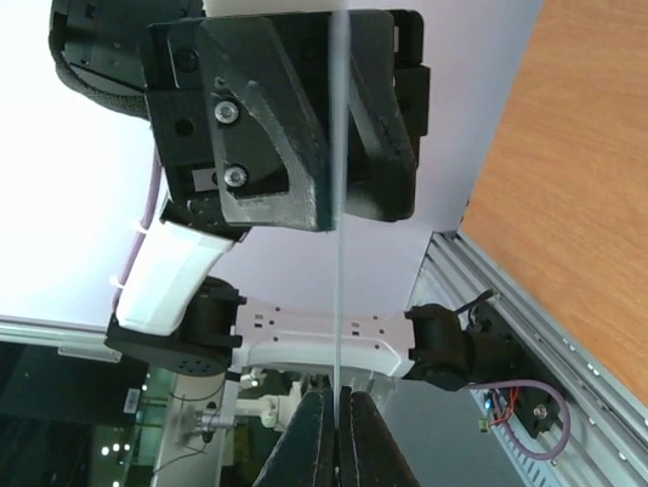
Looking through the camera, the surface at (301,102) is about 0.116 metres away.
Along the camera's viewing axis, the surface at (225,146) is 0.153 metres out.
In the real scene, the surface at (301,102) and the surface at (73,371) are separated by 0.974 metres, point to point.
